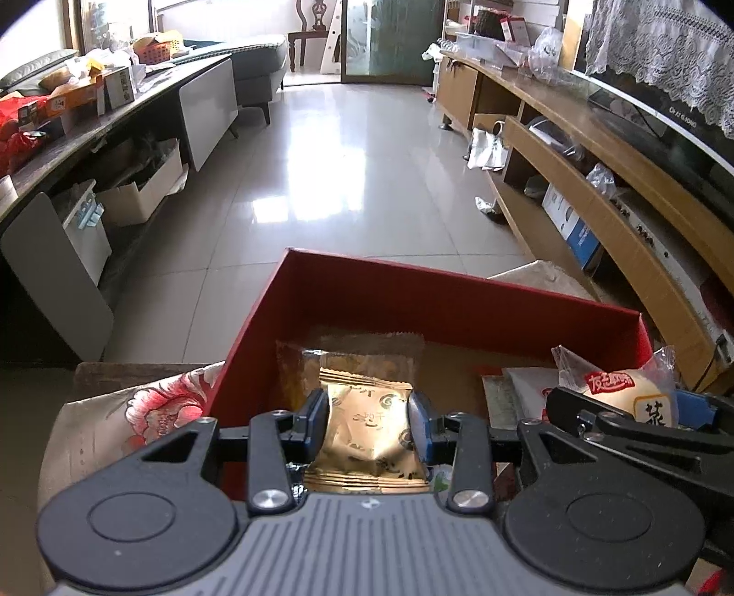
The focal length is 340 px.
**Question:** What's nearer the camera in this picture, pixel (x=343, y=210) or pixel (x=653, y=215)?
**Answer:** Pixel (x=653, y=215).

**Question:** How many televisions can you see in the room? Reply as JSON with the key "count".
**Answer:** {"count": 1}

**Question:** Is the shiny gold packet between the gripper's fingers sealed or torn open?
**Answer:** It looks sealed.

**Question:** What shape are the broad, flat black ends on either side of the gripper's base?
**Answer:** They are rounded, like discs.

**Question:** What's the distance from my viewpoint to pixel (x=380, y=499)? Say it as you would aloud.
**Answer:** Six centimetres.

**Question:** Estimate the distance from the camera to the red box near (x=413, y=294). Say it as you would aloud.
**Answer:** Twenty-three centimetres.

